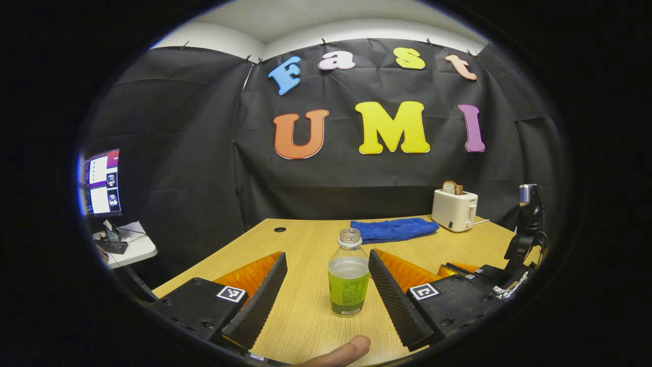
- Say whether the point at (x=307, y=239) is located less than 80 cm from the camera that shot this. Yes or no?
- yes
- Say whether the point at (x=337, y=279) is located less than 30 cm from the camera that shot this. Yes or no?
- yes
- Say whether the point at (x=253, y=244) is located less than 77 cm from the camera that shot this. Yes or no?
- yes
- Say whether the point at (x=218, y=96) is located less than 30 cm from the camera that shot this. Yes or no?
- no
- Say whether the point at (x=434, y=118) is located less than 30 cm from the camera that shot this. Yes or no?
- no
